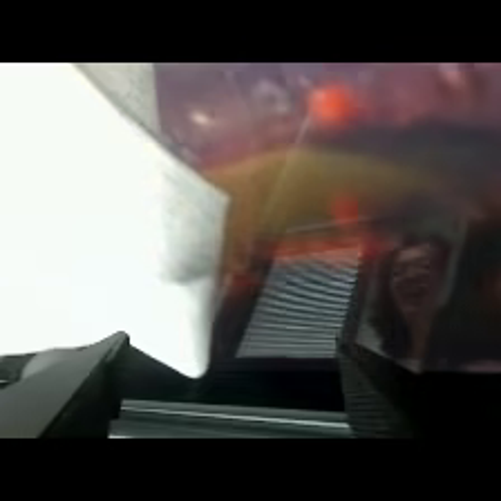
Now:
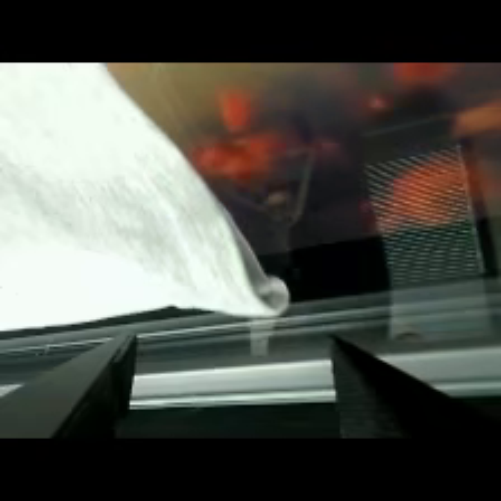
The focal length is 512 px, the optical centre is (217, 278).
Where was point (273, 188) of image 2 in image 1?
moved
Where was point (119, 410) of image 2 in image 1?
on the gripper
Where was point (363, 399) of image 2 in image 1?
on the gripper
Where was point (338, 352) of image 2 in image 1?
on the gripper
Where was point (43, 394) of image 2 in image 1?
on the gripper
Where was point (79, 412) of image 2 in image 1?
on the gripper
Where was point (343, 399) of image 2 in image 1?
on the gripper
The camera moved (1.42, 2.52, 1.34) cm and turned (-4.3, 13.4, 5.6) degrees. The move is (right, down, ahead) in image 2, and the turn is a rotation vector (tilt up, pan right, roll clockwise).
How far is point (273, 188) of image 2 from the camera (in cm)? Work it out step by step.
Same point in image 1: it moved, so can't triangulate
Depth by eye ≈ 19.5 cm
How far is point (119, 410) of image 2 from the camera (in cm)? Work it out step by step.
Same point in image 1: it moves with the camera, so can't triangulate
Depth by eye ≈ 18.1 cm
